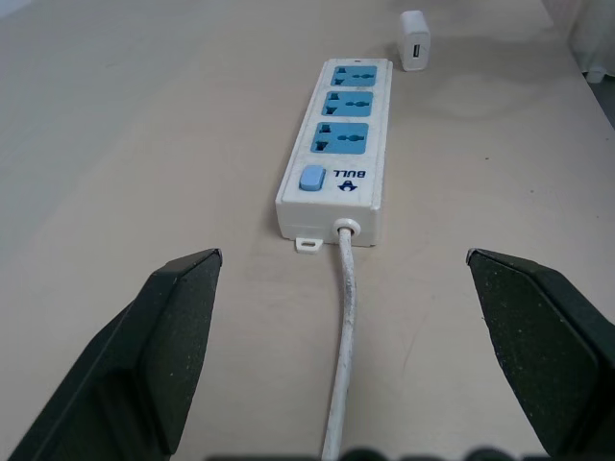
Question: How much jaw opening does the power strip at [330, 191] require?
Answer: 5.5 cm

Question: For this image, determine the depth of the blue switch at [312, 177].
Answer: I'd estimate 20.5 cm.

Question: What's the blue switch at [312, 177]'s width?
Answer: Maybe 1.3 cm.

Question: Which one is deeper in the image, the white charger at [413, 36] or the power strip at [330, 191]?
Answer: The white charger is the farther one.

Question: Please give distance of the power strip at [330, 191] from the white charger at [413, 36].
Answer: Looks like 20.1 cm.

